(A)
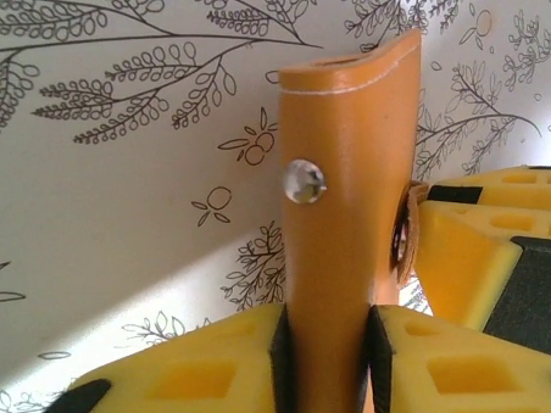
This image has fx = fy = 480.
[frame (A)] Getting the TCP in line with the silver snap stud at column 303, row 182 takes 5mm left and 35mm up.
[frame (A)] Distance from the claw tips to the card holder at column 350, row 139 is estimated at 41mm.
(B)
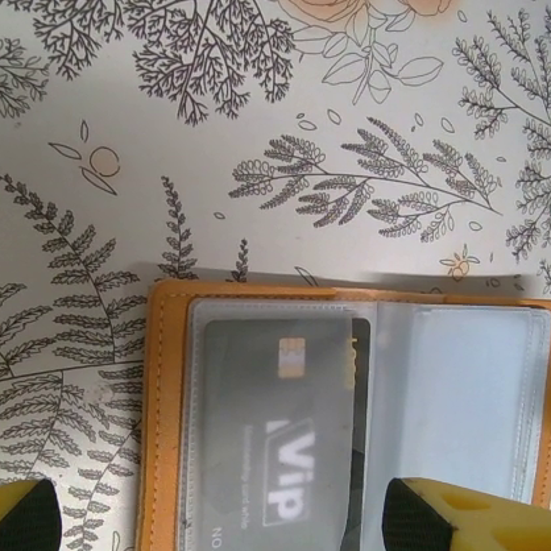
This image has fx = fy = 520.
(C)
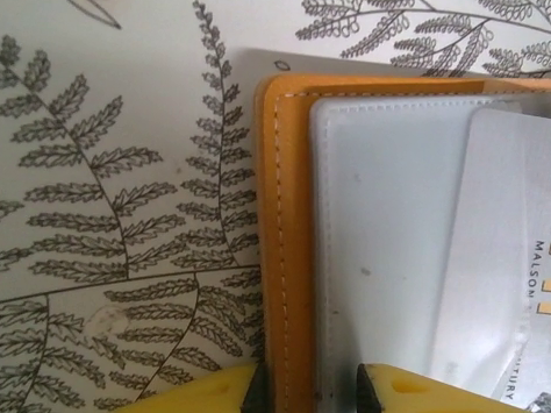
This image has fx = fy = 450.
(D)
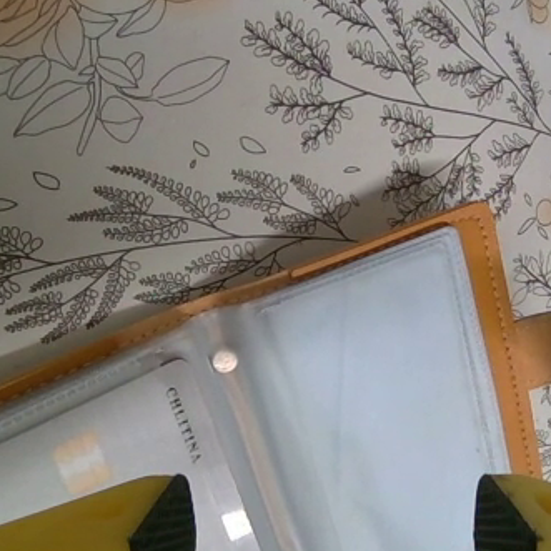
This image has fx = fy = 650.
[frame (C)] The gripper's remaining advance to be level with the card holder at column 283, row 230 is 6mm.
